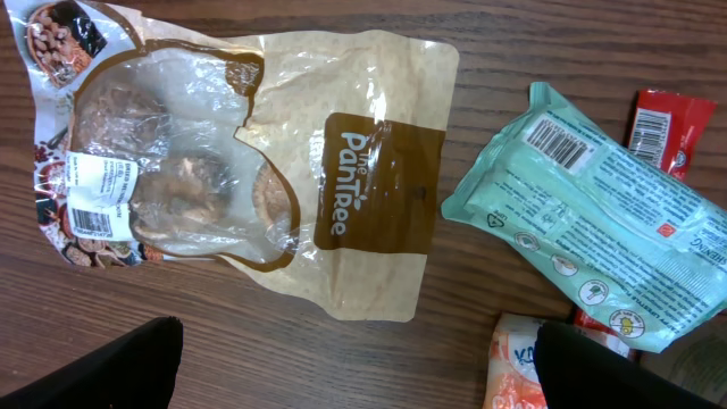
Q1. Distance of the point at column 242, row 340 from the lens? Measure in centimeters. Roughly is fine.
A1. About 23 cm.

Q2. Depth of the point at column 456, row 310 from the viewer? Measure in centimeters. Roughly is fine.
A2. 21 cm.

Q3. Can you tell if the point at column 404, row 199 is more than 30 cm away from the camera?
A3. No.

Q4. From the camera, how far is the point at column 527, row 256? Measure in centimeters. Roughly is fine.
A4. 18 cm, roughly.

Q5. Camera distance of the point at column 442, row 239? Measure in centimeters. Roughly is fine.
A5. Depth: 21 cm.

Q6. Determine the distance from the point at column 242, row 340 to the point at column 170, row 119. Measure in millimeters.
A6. Estimated: 140 mm.

